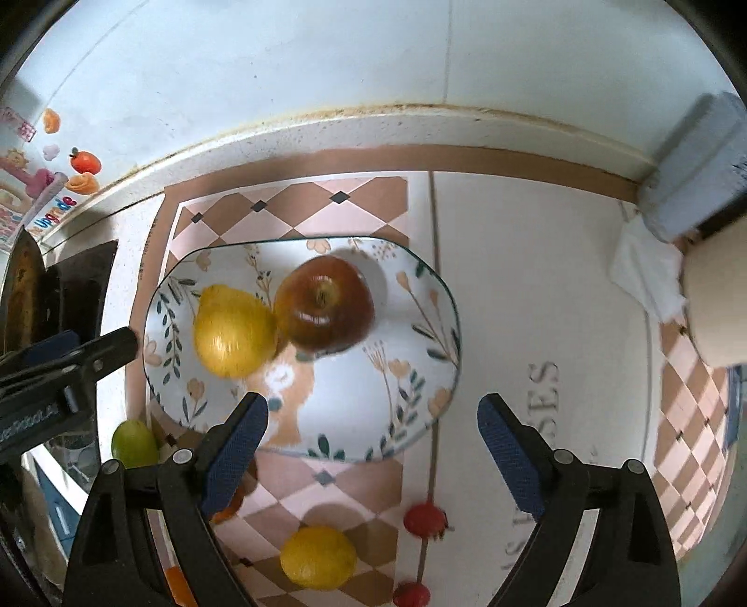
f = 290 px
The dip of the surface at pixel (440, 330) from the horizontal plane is 40°.
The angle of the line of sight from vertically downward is 15°.
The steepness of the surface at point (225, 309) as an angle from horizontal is 19°.
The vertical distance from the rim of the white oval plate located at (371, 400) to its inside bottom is 2 cm.
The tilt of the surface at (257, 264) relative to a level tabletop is 37°.
